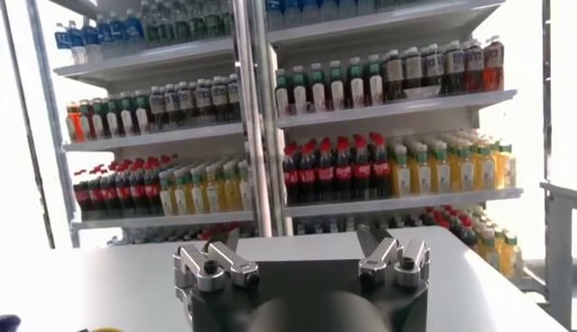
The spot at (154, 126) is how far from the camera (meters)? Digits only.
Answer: 1.313
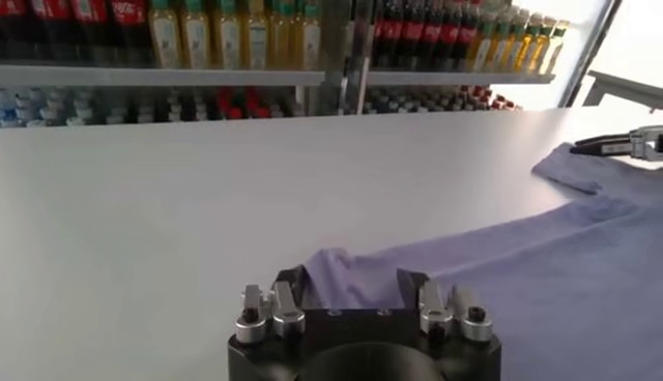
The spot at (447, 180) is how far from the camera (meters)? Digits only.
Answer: 0.366
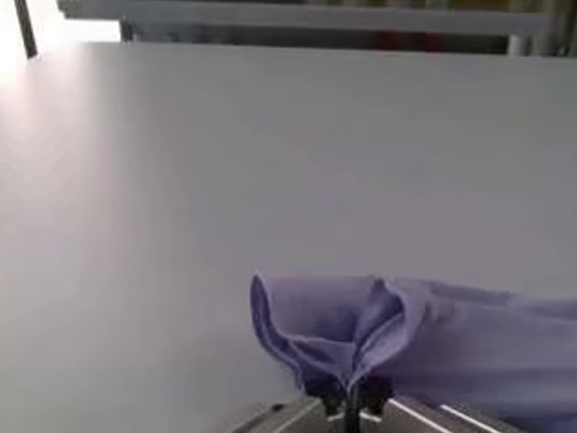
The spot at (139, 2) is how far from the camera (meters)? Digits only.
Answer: 1.126
